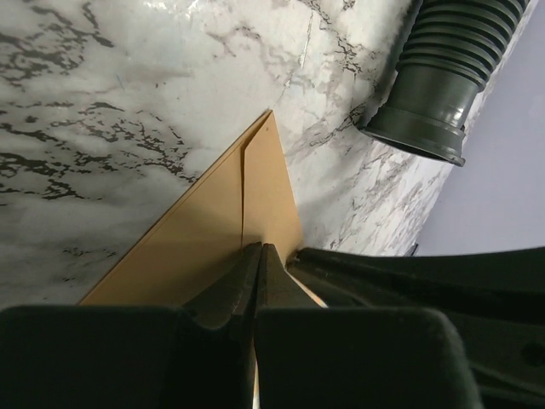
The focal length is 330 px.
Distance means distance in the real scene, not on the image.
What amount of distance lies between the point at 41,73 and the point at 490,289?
0.526 ft

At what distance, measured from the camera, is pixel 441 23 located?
6.06 inches

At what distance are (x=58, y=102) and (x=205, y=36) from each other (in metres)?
0.038

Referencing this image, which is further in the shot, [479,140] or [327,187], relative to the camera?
[479,140]

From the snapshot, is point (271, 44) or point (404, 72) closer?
point (271, 44)

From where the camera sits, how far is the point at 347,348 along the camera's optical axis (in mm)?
32

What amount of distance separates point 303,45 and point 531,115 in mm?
733

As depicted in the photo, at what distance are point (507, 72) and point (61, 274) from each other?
0.812 meters

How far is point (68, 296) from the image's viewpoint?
8.5cm

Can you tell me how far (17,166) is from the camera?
0.062 meters

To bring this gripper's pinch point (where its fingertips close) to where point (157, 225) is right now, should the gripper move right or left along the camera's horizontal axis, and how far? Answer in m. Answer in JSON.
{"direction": "left", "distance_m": 0.028}

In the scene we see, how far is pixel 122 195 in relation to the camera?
8.4 centimetres

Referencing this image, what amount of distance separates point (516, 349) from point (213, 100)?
0.132 meters

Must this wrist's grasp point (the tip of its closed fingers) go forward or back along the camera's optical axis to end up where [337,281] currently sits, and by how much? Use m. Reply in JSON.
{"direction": "forward", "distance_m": 0.020}

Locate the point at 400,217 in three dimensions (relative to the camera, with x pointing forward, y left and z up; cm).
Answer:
(46.4, -17.4, -1.3)

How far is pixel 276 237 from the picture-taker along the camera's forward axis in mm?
163

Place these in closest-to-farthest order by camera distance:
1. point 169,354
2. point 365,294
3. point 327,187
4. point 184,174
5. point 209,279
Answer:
point 169,354
point 184,174
point 209,279
point 365,294
point 327,187

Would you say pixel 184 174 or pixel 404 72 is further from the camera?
pixel 404 72

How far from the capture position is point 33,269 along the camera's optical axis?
0.244 feet

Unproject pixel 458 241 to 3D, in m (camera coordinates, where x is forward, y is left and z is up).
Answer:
(0.778, -0.430, -0.077)

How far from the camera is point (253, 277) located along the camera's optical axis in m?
0.103

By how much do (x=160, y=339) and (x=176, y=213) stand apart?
73 mm

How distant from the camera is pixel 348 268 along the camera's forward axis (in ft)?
0.563

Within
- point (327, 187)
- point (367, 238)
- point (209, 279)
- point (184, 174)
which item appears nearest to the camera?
point (184, 174)

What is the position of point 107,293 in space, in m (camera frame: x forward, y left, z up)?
(0.094, 0.048, -0.024)

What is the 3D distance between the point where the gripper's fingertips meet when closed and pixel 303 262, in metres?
0.045

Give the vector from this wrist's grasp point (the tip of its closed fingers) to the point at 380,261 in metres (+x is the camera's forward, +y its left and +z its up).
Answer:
(0.019, -0.059, -0.008)
